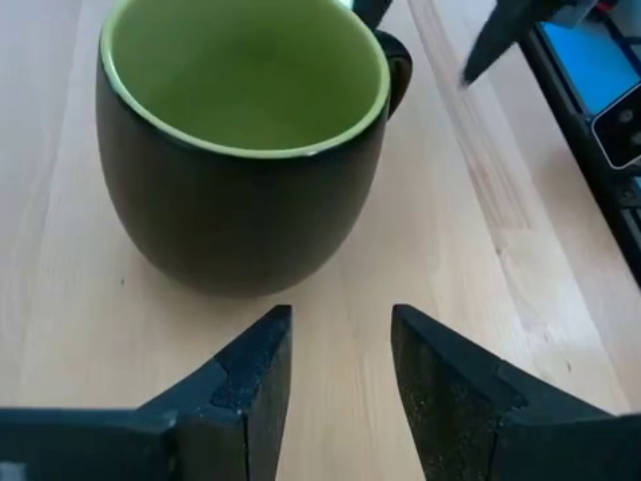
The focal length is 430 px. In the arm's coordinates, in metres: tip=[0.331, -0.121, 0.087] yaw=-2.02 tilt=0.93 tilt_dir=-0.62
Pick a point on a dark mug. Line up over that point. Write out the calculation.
Dark mug: at (253, 86)
Going straight down, the gripper lands at: (279, 398)
Offset right in the picture ≈ -0.027 m
Offset up in the picture ≈ 0.101 m
Picture right, in the arm's axes = (cos(yaw), sin(yaw)) = (cos(-2.02), sin(-2.02)) = (-0.434, -0.901)
Picture up, in the arm's axes = (-sin(yaw), cos(yaw)) = (0.901, -0.434)
Move = offset right × picture right + offset up × picture up = -0.027 × (-0.434, -0.901) + 0.101 × (0.901, -0.434) = (0.103, -0.020) m
Target = tip + move = (0.331, -0.121) + (0.103, -0.020) = (0.434, -0.141) m
Length of the move = √(0.103² + (-0.020)²) = 0.105 m
Lined up before moving (within 0.02 m)? 0.105 ≥ 0.02, so no
